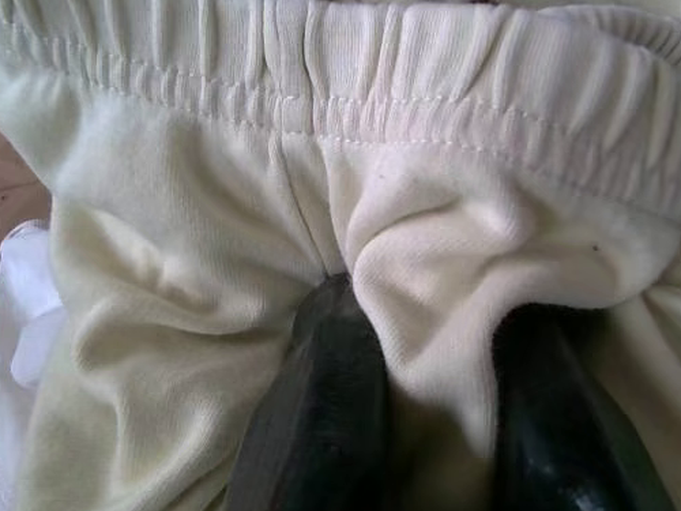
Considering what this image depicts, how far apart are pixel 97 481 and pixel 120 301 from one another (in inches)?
1.09

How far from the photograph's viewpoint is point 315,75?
2.89 inches

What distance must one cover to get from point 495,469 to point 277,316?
0.041 meters

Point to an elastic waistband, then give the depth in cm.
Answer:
(395,68), 7.1 cm

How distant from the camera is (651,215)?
0.070 m

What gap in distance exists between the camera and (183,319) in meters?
0.087

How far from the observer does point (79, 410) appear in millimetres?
90

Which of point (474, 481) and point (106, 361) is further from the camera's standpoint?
point (106, 361)

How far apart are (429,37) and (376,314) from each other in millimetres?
35

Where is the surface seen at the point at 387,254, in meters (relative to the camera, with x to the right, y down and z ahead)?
(0.006, 0.000, 0.067)

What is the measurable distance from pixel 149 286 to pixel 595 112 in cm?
7.0

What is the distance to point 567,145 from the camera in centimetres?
6.6

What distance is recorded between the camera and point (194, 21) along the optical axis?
2.87 inches

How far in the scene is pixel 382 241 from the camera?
0.068 meters

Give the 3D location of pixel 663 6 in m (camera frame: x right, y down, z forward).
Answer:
(0.047, -0.036, 0.077)

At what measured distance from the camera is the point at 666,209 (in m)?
0.071
